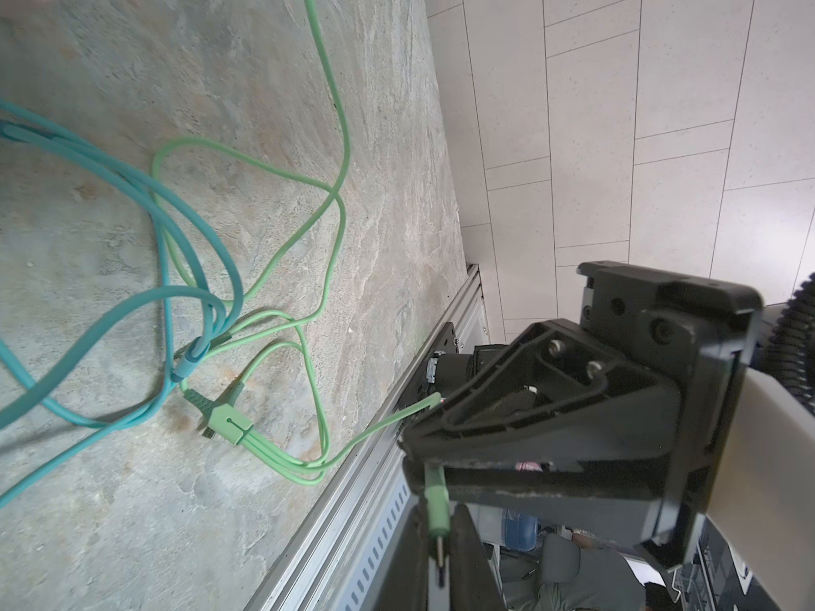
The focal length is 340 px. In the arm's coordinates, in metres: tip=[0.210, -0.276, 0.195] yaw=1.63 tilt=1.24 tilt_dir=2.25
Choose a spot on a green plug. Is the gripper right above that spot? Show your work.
Green plug: at (437, 497)
Going straight down, the gripper lands at: (97, 450)
Error right in the image ≈ -0.007 m (as if seen from straight overhead; perspective puts the point's pixel right of the landing spot)
Error up in the image ≈ 0.007 m (as if seen from straight overhead; perspective puts the point's pixel below the landing spot)
Image right, in the arm's axes = (cos(yaw), sin(yaw)) = (cos(1.63), sin(1.63)) = (-0.059, 0.998)
Image up, in the arm's axes = (-sin(yaw), cos(yaw)) = (-0.998, -0.059)
Move = error right · image right + error up · image up = -0.007 · (-0.059, 0.998) + 0.007 · (-0.998, -0.059) = (-0.007, -0.007) m
Target = tip + move = (0.210, -0.276) + (-0.007, -0.007) = (0.203, -0.283) m
Distance to move = √((-0.007)² + (-0.007)²) = 0.010 m
Lined up (within 0.02 m)? 0.010 < 0.02, so yes
